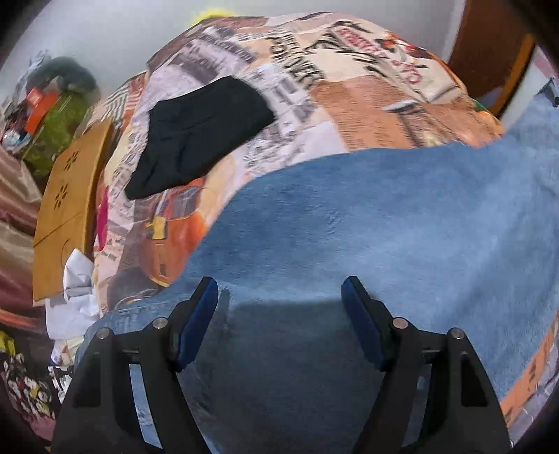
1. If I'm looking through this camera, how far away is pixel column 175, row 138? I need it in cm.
30.4 cm
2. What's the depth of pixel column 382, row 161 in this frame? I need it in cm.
16.0 cm
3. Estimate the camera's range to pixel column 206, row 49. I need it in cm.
38.3 cm
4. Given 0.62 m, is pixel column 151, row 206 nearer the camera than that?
Yes
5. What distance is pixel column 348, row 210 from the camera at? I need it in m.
0.146 m
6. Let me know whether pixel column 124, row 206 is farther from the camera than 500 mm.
No
